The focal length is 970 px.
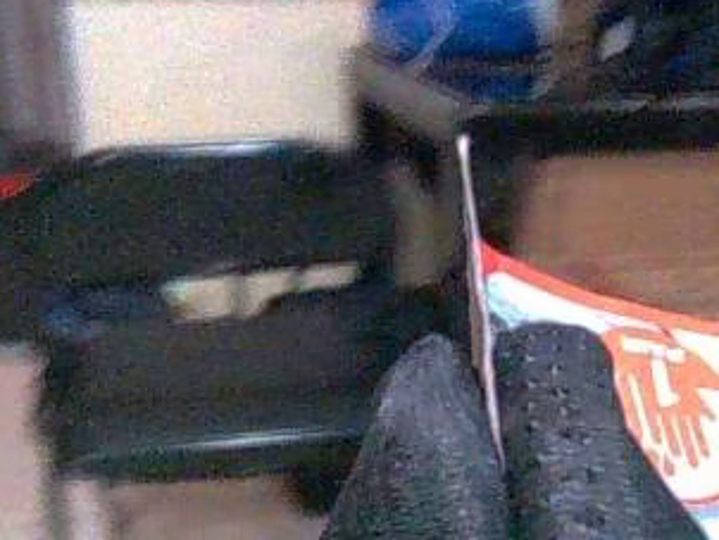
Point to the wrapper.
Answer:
(670, 457)

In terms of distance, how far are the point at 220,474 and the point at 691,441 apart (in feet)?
2.863

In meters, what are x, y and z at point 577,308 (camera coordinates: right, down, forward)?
(0.029, 0.005, 0.129)

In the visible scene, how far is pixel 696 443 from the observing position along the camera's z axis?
0.115 meters

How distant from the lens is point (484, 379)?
97 mm

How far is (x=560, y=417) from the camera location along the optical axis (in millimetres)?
79

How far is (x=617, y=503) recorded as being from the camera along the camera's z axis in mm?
68

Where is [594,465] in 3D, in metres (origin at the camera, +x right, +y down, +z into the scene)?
(0.018, 0.015, 0.072)

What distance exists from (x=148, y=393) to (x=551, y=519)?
1.006 meters

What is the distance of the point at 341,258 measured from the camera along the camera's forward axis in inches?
38.34

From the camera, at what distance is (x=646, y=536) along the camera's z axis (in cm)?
6.6

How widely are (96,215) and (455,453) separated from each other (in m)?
0.869

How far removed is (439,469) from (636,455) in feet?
0.059

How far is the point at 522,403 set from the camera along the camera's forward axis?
3.29 inches

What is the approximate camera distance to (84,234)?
2.979 feet
